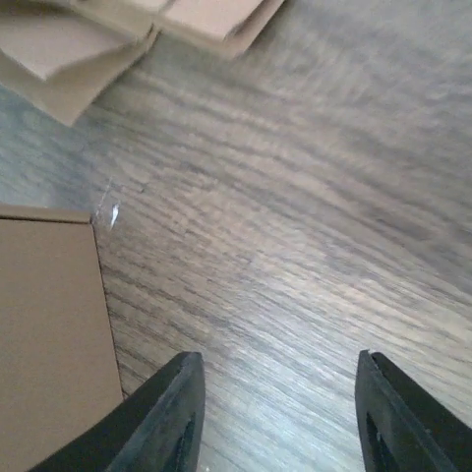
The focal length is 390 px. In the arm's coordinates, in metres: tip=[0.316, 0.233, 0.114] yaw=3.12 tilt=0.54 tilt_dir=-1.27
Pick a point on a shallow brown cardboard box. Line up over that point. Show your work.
Shallow brown cardboard box: at (40, 381)
Spot straight below the gripper: (314, 319)
Offset right in the picture ≈ -0.108 m
Offset up in the picture ≈ -0.021 m
Picture right, in the arm's axes = (cos(yaw), sin(yaw)) = (cos(3.12), sin(3.12)) = (-1.000, 0.022)
Picture up, in the arm's axes = (-sin(yaw), cos(yaw)) = (-0.022, -1.000)
Move = offset right × picture right + offset up × picture up = -0.108 × (-1.000, 0.022) + (-0.021) × (-0.022, -1.000) = (0.108, 0.019) m
Goal = tip + move = (0.316, 0.233) + (0.108, 0.019) = (0.424, 0.252) m
Distance to move = √(0.108² + 0.019²) = 0.110 m
Already lined up (within 0.02 m)? 0.110 ≥ 0.02, so no
